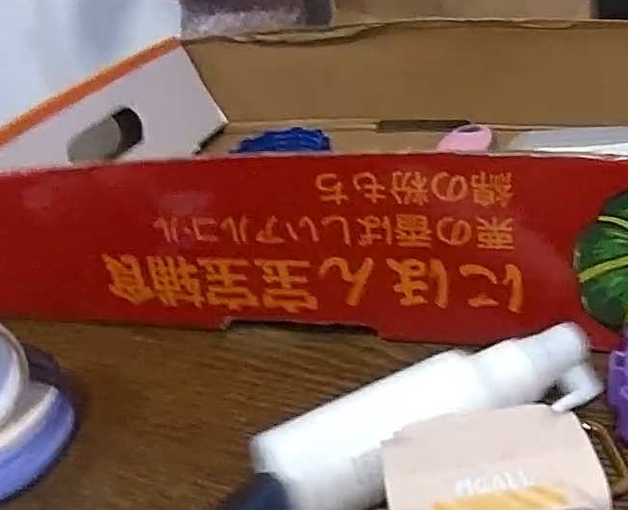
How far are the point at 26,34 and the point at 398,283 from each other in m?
0.728

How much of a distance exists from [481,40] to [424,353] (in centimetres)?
23.8

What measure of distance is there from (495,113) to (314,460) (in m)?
0.311

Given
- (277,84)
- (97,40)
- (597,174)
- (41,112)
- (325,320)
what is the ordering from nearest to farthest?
(597,174) < (325,320) < (41,112) < (277,84) < (97,40)

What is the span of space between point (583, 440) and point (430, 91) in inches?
12.87

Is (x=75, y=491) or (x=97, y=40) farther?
(x=97, y=40)

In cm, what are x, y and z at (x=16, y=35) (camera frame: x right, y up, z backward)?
(-37.1, 26.7, -79.9)

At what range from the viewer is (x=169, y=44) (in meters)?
0.457

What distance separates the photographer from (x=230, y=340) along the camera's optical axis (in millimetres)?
266

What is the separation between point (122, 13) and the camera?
0.712m

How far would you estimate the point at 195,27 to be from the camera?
0.542m

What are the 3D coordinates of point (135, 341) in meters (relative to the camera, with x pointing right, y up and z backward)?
(-0.071, -0.032, -0.276)

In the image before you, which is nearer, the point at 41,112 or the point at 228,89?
the point at 41,112

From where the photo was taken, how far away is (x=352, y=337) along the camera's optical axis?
0.254m

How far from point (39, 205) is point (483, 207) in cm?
16.8

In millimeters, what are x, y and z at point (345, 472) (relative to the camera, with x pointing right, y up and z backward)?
(7, -51, -165)

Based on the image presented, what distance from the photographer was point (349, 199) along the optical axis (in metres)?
0.222

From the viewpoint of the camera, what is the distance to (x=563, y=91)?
402 mm

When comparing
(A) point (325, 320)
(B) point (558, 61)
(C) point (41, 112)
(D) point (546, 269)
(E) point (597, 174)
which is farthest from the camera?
(B) point (558, 61)

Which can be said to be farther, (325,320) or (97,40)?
(97,40)

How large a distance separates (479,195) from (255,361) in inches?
3.88

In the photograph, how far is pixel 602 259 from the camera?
0.670 feet

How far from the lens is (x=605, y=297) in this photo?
210 millimetres
